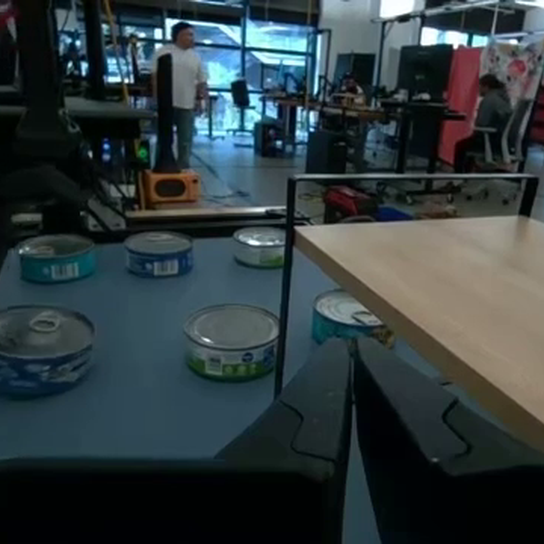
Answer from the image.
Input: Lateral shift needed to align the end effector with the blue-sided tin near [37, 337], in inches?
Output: The left/right gap between the gripper fingers and the blue-sided tin near [37, 337] measures 8.7in to the left.
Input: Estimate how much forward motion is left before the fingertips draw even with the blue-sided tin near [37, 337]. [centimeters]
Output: In the gripper's forward direction, the gap from the tips to the blue-sided tin near [37, 337] measures 25.0cm.
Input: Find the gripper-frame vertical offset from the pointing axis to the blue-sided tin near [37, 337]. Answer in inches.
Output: The gripper's vertical error to the blue-sided tin near [37, 337], expressed in its own frame, is 5.0in down.
